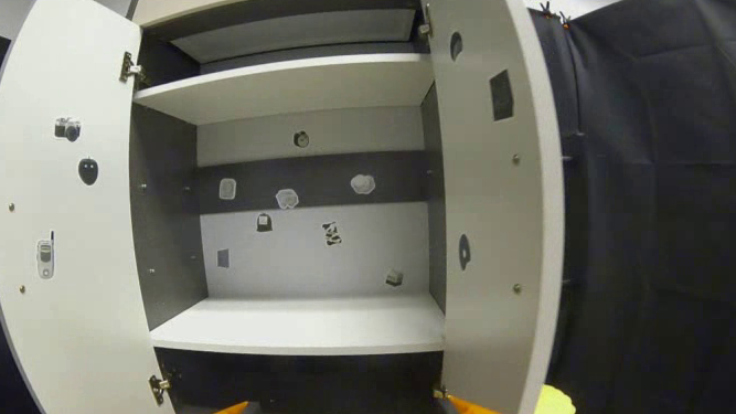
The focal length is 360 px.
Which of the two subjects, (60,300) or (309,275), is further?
(309,275)

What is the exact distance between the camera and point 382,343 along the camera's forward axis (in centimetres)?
48.5

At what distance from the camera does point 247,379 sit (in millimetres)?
694

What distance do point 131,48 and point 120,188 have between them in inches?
11.36

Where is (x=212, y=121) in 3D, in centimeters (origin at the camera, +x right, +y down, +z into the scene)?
(-35.9, -23.7, 75.7)

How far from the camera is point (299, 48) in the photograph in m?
0.766

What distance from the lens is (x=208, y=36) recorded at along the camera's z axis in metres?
0.618

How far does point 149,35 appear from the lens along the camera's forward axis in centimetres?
51.6

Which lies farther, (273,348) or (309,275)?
(309,275)

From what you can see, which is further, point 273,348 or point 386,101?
point 386,101

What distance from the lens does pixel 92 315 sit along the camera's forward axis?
0.367 metres

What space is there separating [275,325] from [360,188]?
374 mm

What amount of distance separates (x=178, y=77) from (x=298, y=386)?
0.828 metres

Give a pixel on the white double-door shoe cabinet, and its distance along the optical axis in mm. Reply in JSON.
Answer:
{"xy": [297, 91], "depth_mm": 623}

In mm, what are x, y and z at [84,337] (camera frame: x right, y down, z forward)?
(-392, 191, 340)

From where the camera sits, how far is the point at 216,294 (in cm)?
77.5

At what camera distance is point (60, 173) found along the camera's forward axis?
337 mm

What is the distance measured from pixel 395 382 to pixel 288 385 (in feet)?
0.792
